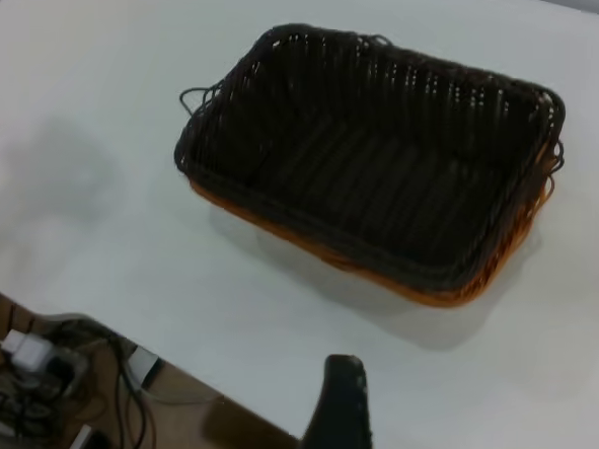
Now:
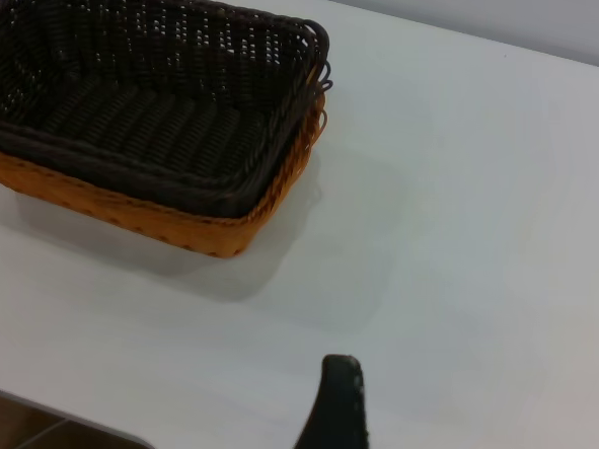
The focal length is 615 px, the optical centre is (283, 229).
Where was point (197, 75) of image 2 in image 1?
[421, 124]
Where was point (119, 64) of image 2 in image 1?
[348, 107]
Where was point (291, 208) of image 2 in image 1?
[506, 269]
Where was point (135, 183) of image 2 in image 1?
[357, 258]
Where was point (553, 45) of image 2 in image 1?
out of view
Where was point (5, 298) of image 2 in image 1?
[243, 329]
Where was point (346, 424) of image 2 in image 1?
on the gripper
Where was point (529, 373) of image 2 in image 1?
out of view
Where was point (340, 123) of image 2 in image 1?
[570, 175]
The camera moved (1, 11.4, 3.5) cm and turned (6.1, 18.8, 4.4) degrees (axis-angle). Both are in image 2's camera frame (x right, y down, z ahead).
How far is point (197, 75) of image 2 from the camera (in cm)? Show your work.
Same point in image 1: (421, 124)
Lens distortion: small
With the camera's turn undone = (421, 124) rotated by (-6.1, -18.8, -4.4) degrees = (211, 190)
Shift in y = 190 − 75 = 115 px
Pixels from centre = 190 − 229 = -39 px
Depth = (focal length × move down − pixels from centre × move ahead) ÷ shift = (615 × 11.4 − (-39) × 3.5) ÷ 115 = (7011 − (-136.5)) ÷ 115 = 7147.5 ÷ 115 = 62.2 cm
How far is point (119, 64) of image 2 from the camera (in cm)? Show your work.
Same point in image 1: (348, 107)
Lens distortion: small
With the camera's turn undone = (348, 107) rotated by (-6.1, -18.8, -4.4) degrees = (137, 176)
Shift in y = 176 − 64 = 112 px
Pixels from centre = 176 − 229 = -53 px
Depth = (focal length × move down − pixels from centre × move ahead) ÷ shift = (615 × 11.4 − (-53) × 3.5) ÷ 112 = (7011 − (-185.5)) ÷ 112 = 7196.5 ÷ 112 = 64.3 cm
